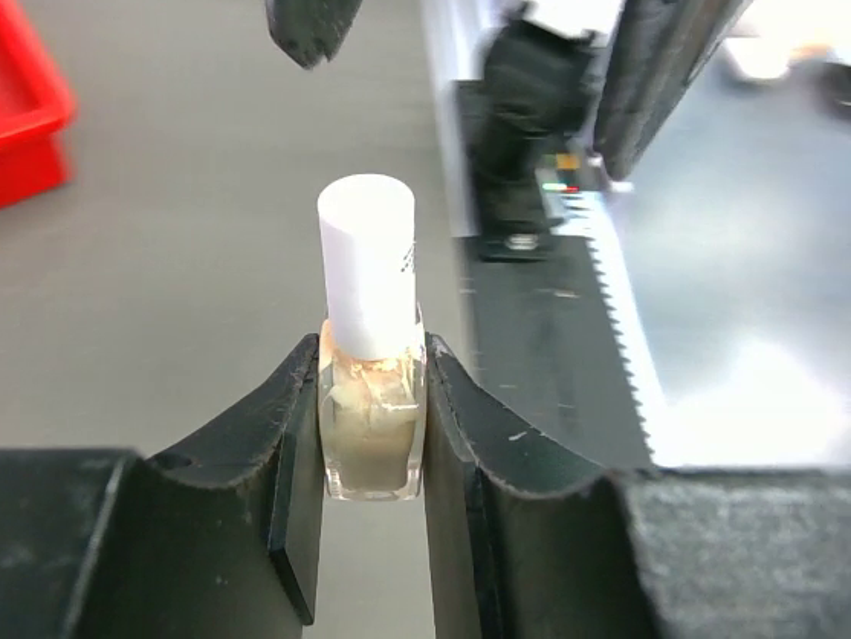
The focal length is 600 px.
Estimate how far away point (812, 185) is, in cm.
56.6
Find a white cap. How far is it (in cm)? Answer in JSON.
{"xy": [367, 211], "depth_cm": 9.2}
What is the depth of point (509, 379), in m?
0.41
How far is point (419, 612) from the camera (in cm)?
32.9
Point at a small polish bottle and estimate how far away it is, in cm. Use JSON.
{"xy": [373, 347], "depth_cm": 10.5}
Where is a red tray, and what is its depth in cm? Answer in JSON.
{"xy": [14, 97], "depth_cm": 46.5}
